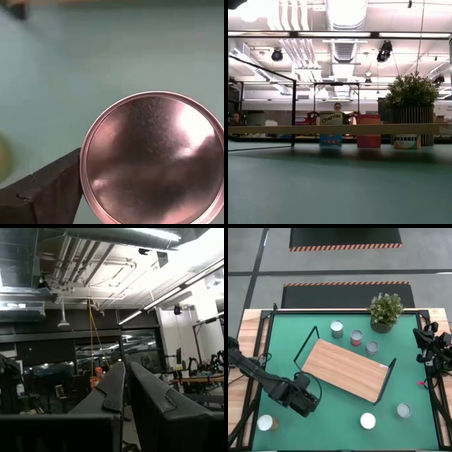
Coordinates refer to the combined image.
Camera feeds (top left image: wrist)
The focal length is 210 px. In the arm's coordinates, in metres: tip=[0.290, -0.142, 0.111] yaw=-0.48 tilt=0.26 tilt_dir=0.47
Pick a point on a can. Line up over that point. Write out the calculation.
Can: pixel (156, 162)
Going straight down, the gripper lands at: (153, 156)
Offset right in the picture ≈ -0.002 m
Offset up in the picture ≈ 0.001 m
Picture right, in the arm's axes = (cos(yaw), sin(yaw)) = (cos(-0.48), sin(-0.48)) = (0.887, -0.462)
Picture up, in the arm's axes = (-sin(yaw), cos(yaw)) = (0.462, 0.887)
Move = offset right · picture right + offset up · picture up = -0.002 · (0.887, -0.462) + 0.001 · (0.462, 0.887) = (-0.001, 0.002) m
Goal = tip + move = (0.290, -0.142) + (-0.001, 0.002) = (0.289, -0.140) m
Length of the move = √((-0.001)² + 0.002²) = 0.002 m
Lined up to begin with (within 0.02 m)? 0.002 < 0.02, so yes
